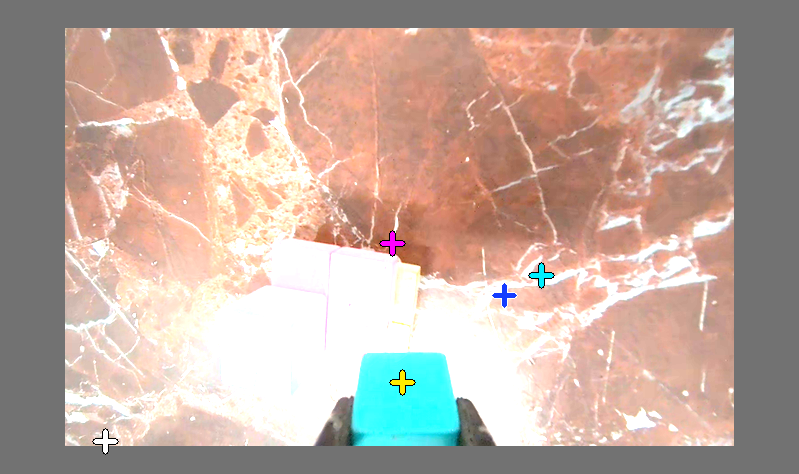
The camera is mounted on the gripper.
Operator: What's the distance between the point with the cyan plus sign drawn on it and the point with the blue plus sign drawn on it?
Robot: 0.020 m.
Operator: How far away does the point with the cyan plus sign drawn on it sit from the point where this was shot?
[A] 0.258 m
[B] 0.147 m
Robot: B
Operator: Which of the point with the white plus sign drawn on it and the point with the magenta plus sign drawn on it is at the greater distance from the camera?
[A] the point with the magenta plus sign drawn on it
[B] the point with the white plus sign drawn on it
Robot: B
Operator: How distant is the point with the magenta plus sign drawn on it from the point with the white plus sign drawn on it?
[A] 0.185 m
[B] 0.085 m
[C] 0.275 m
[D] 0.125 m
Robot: C
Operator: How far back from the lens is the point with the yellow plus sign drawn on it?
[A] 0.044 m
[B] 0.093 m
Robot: B
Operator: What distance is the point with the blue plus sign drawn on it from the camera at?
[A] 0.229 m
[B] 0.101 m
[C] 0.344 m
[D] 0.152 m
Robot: D
